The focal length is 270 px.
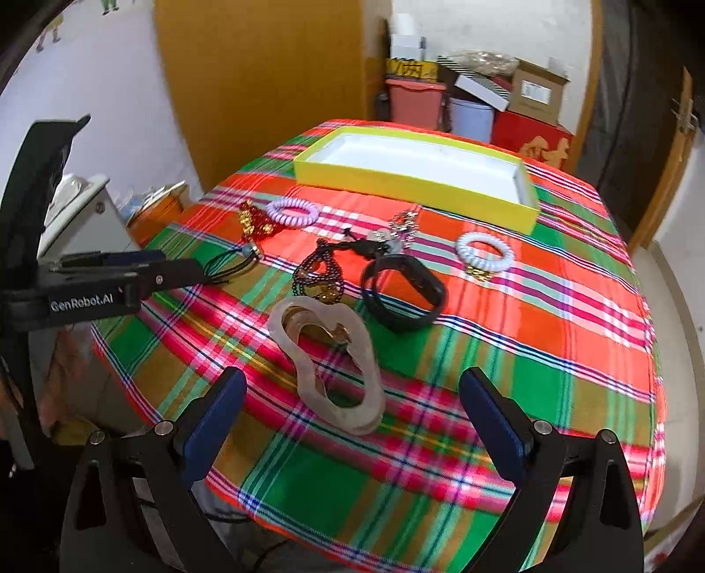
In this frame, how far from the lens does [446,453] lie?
128 millimetres

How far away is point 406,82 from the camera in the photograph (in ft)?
2.44

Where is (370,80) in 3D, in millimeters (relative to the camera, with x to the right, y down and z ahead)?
(62, -671, 648)

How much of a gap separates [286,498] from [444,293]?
16.5cm

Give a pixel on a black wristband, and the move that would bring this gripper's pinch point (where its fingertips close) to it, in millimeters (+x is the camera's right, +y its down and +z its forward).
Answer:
[403, 292], offset (39, -39, 73)

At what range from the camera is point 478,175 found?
1.048ft

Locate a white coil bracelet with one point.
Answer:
(485, 255)

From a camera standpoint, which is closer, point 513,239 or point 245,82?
point 513,239

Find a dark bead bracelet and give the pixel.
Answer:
(320, 275)

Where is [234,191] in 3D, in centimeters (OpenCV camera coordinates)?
(-15.4, -13.7, 31.6)

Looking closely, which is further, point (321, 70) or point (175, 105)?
point (175, 105)

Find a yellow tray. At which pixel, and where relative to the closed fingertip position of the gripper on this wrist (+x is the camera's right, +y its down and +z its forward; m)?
[396, 178], offset (0.046, -0.156, 0.128)

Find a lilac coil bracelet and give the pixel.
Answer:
(291,213)

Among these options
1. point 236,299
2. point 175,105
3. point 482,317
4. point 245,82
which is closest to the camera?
point 482,317

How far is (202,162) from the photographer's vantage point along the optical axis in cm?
96.9

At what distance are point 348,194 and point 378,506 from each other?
28.8 centimetres

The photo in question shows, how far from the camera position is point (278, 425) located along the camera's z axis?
0.470 feet

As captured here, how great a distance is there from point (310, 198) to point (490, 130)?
1.01 m

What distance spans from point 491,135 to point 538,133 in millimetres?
231

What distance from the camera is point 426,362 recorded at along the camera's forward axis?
6.53 inches

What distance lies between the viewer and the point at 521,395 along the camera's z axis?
0.472 feet

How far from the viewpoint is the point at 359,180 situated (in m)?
0.28
